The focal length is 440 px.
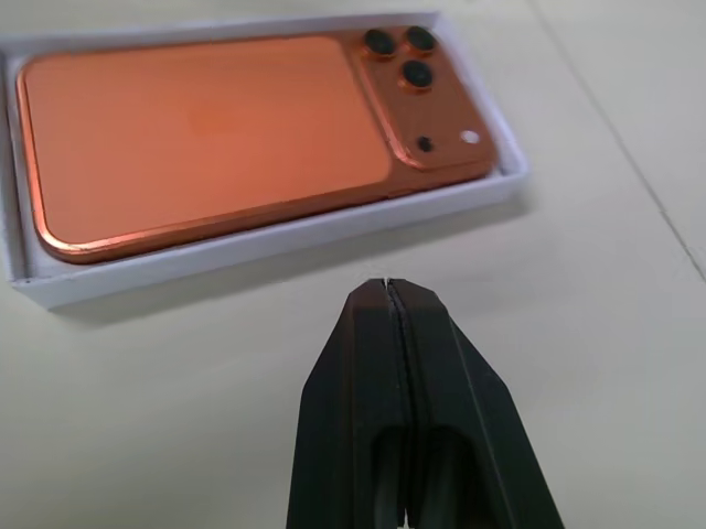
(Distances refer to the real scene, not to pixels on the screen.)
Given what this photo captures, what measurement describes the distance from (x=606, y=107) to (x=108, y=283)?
0.825 feet

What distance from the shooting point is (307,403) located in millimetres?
63

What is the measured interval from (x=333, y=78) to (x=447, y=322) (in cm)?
13.5

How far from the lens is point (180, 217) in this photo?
0.445 feet

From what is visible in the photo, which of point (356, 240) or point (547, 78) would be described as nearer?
point (356, 240)

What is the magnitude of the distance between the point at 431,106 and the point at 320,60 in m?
0.050

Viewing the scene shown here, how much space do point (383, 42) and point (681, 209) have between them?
0.548 ft

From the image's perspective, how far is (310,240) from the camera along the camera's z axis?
0.156 m

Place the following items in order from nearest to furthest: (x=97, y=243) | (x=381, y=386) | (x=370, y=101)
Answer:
(x=381, y=386) → (x=97, y=243) → (x=370, y=101)

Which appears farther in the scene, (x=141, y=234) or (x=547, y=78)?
(x=547, y=78)

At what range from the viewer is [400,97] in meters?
0.180

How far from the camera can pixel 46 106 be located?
0.467 ft

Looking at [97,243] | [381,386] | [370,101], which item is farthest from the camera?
[370,101]

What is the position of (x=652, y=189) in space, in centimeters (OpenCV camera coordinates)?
(15.2, -3.8, 21.4)

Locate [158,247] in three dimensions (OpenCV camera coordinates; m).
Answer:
(-0.059, -0.005, 0.135)

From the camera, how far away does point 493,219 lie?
0.185m

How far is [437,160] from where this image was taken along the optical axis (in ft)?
0.555

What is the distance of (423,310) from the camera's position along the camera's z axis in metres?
0.076

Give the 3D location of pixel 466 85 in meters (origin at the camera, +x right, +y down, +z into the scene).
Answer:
(0.054, -0.082, 0.198)

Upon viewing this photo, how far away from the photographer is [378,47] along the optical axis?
0.606ft

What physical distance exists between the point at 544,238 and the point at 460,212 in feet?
0.127

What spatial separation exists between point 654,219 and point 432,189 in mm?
120

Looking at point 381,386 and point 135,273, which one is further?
point 135,273
